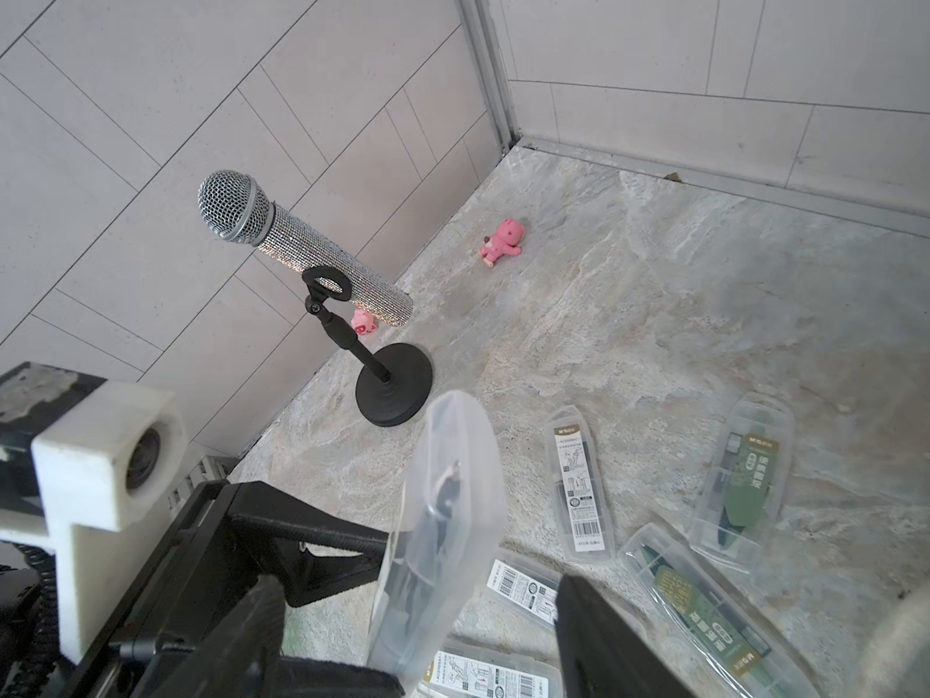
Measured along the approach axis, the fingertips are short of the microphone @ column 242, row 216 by 25.9 cm.
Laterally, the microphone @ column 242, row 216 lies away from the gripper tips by 14.2 cm left.
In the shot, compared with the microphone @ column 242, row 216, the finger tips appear lower.
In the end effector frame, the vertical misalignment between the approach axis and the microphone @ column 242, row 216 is 5.1 cm up.
